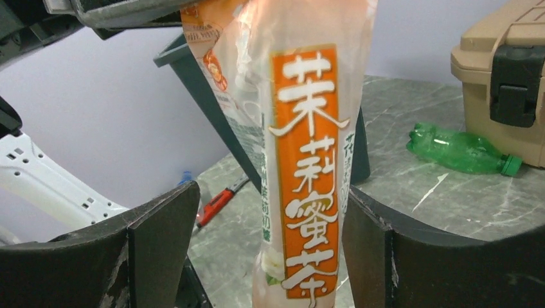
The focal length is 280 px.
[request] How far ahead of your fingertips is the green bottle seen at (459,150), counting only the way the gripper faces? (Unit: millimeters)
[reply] ~211 mm
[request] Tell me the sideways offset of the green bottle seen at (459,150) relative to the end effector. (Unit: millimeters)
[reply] 299 mm to the right
